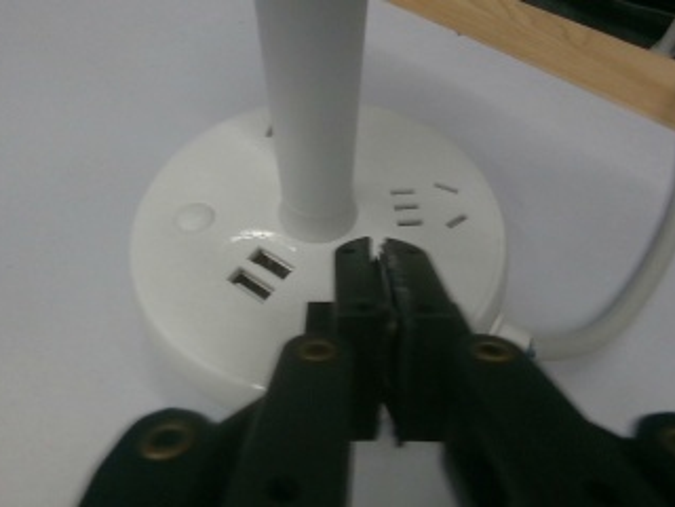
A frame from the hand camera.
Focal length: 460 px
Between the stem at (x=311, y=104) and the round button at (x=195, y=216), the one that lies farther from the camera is the round button.
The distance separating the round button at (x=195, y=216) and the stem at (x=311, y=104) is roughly 6.0 cm.
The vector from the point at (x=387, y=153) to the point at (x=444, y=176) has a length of 2.1 cm.
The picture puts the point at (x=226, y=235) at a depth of 13.7 cm.
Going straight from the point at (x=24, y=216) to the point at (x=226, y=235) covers 10.0 cm.
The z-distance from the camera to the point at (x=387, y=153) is 15.8 cm.
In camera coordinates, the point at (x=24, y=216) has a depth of 17.7 cm.
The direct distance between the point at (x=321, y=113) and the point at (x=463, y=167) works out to 7.0 cm.
